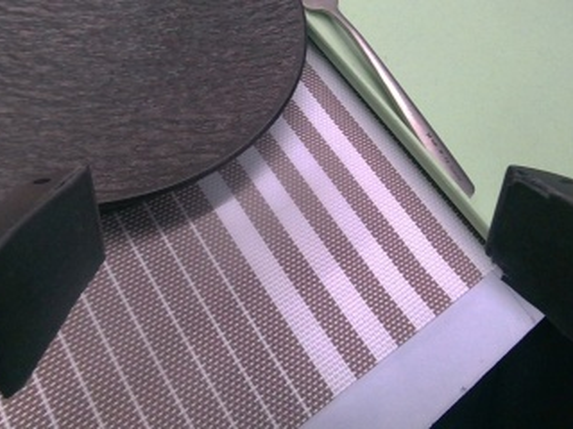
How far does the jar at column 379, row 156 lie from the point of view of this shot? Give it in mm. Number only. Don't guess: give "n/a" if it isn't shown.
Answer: n/a
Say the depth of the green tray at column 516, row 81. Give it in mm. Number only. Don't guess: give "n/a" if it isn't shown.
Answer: 242
